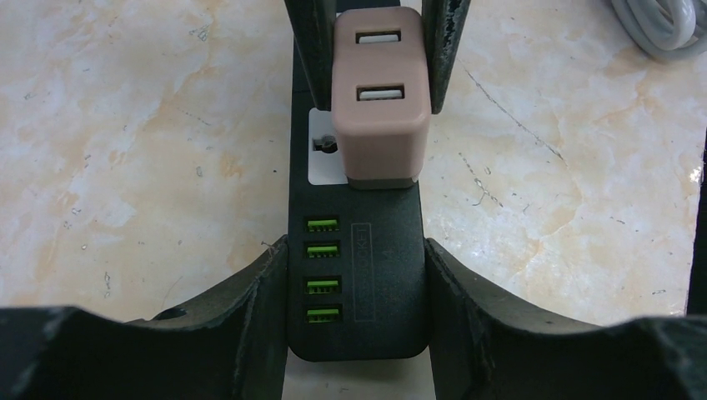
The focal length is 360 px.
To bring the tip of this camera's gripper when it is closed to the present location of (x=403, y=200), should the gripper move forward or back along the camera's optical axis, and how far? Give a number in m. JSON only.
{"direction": "back", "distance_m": 0.020}

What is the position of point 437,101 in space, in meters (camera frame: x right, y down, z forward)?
(0.023, -0.029, 0.106)

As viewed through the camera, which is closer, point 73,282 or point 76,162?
point 73,282

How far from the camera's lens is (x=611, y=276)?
0.497ft

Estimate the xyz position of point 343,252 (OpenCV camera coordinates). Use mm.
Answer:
(-6, 18, 125)

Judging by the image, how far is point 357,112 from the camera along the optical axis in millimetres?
92

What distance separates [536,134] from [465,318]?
0.125m

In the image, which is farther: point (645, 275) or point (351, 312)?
point (645, 275)

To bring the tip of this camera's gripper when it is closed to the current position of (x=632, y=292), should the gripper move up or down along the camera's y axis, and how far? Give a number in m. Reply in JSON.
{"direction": "down", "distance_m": 0.019}

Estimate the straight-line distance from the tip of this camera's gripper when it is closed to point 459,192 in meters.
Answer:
0.054

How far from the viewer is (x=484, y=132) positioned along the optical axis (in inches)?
6.97

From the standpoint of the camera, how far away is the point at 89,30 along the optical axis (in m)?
0.205

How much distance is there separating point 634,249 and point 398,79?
13.7cm

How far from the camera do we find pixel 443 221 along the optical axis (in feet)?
0.530

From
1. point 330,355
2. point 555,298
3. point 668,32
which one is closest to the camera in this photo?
point 330,355

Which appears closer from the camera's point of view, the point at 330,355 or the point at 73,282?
the point at 330,355

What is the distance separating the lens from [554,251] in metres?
0.156

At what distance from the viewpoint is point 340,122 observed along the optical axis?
0.302 feet

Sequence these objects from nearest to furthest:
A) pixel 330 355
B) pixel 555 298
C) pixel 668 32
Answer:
1. pixel 330 355
2. pixel 555 298
3. pixel 668 32

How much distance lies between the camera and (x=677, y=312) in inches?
5.74

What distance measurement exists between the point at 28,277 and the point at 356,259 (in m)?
0.147

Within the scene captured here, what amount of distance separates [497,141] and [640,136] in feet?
0.233

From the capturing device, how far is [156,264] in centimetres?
15.7

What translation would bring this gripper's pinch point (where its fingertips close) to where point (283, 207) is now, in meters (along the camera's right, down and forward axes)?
(-0.035, -0.016, 0.016)

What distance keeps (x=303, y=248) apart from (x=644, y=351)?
0.102 meters

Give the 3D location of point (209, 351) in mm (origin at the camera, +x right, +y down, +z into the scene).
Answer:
(-25, 26, 61)

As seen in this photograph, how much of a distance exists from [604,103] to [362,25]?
0.491 ft
